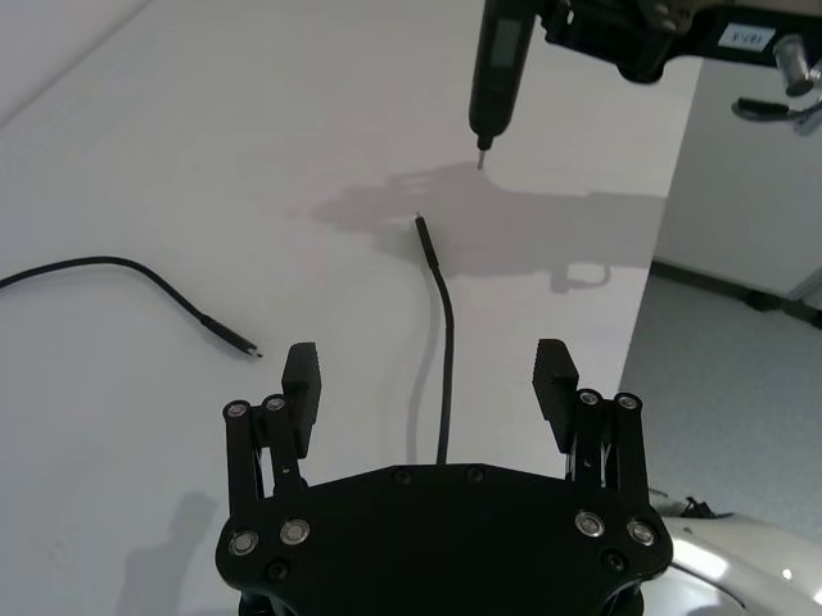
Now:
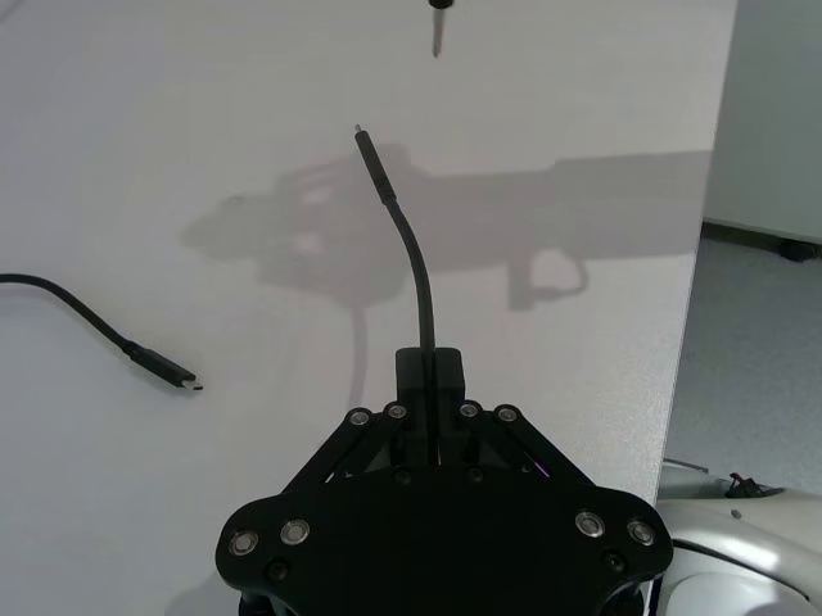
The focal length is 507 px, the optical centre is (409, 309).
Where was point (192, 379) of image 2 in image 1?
[254, 348]
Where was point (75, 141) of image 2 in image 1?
[157, 155]
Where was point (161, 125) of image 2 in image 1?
[229, 147]
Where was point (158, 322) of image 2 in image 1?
[228, 304]
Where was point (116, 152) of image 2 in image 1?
[192, 166]
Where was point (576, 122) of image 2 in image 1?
[564, 175]
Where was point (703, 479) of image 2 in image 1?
[662, 501]
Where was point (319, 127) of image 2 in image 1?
[359, 161]
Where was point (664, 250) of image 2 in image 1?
[624, 279]
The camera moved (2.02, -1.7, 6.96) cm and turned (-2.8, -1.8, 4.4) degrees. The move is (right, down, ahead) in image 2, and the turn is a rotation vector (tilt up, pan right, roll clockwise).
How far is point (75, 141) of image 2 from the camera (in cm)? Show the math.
In image 1: (157, 155)
Lens distortion: small
With the camera's turn undone = (157, 155) rotated by (2.8, 1.8, -4.4) degrees = (161, 149)
Disparity in x = 161 - 75 = 86 px
Pixels from centre = 161 - 409 = -248 px
Depth = (focal length * move right - pixels from centre * move ahead) / disparity = (507 * 2.02 - (-248) * 6.96) / 86 = (1024.14 - (-1726.08)) / 86 = 2750.22 / 86 = 32.0 cm
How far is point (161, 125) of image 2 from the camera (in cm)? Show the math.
In image 1: (229, 147)
Lens distortion: small
With the camera's turn undone = (229, 147) rotated by (2.8, 1.8, -4.4) degrees = (231, 135)
Disparity in x = 231 - 161 = 70 px
Pixels from centre = 231 - 409 = -178 px
Depth = (focal length * move right - pixels from centre * move ahead) / disparity = (507 * 2.02 - (-178) * 6.96) / 70 = (1024.14 - (-1238.88)) / 70 = 2263.02 / 70 = 32.3 cm
